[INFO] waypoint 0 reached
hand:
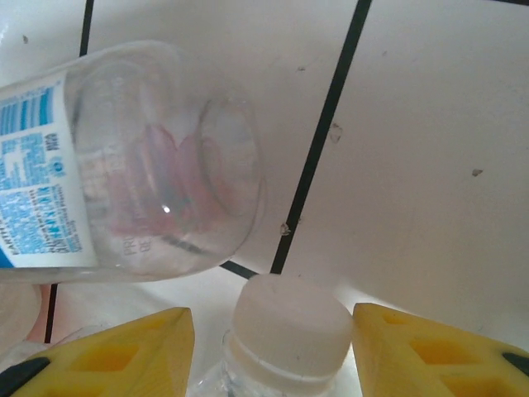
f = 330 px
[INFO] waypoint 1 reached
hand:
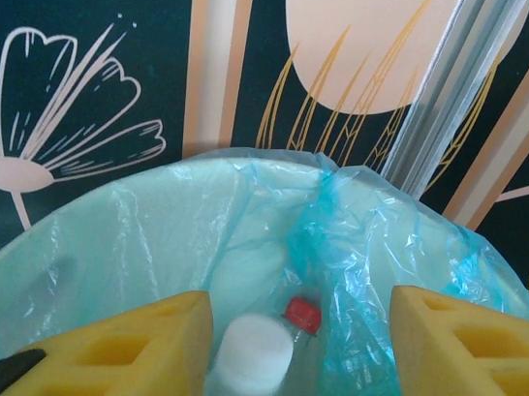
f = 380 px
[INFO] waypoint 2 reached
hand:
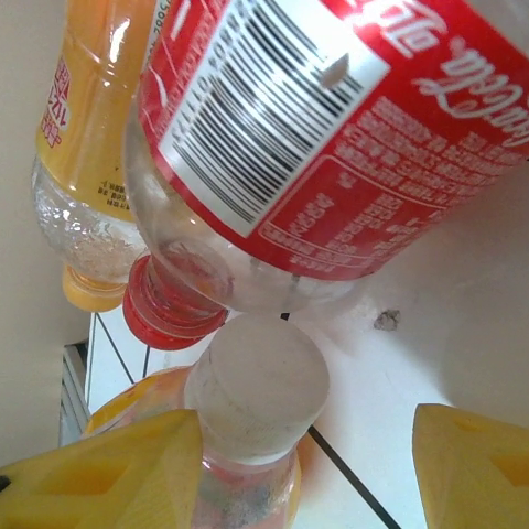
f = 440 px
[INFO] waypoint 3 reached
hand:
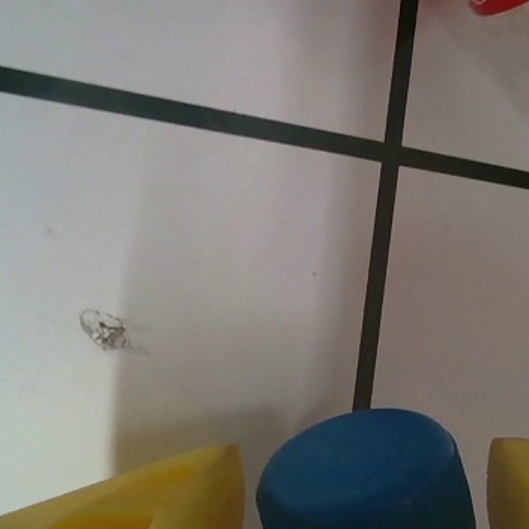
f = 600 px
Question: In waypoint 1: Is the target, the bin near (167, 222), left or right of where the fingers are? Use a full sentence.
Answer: Relative to the end effector, the bin near (167, 222) falls on the left.

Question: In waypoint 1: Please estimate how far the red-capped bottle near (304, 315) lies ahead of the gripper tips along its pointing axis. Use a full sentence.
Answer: The remaining forward travel before the fingers are even with the red-capped bottle near (304, 315) is 0.112 m.

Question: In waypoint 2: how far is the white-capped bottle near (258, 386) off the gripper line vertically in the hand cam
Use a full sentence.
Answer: The gripper's vertical error to the white-capped bottle near (258, 386), expressed in its own frame, is 0.009 m up.

